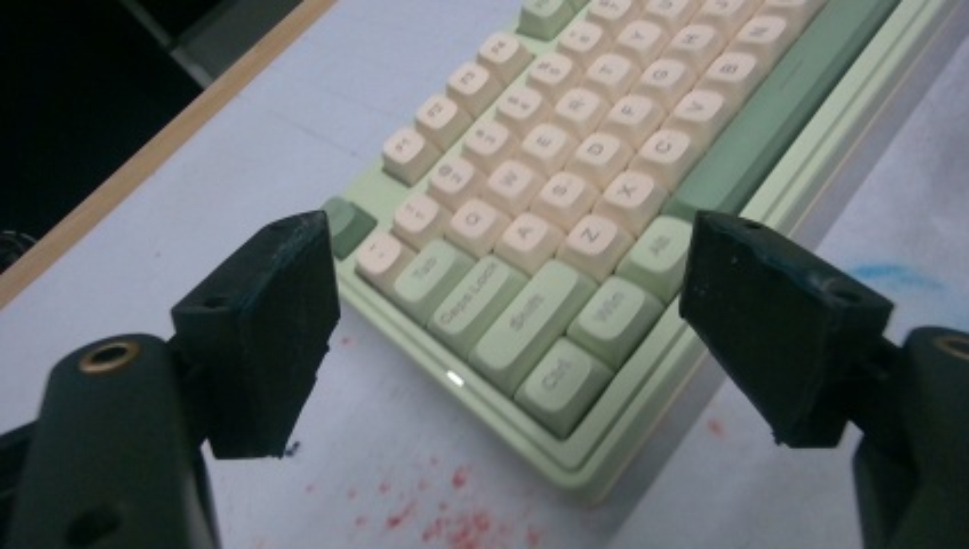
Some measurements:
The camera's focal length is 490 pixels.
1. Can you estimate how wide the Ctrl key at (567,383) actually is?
0.017 m.
